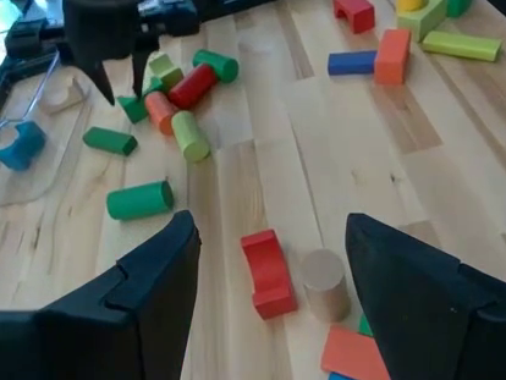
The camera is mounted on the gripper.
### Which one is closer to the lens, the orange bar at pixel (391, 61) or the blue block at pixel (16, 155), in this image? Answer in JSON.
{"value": "orange bar"}

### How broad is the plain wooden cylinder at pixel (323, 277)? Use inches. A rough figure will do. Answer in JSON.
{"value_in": 1}

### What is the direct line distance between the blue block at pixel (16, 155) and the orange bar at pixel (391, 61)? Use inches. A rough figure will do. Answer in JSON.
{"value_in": 18}

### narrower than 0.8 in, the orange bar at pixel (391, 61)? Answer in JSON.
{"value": false}

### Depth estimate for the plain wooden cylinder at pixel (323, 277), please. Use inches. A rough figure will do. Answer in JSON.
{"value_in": 10}

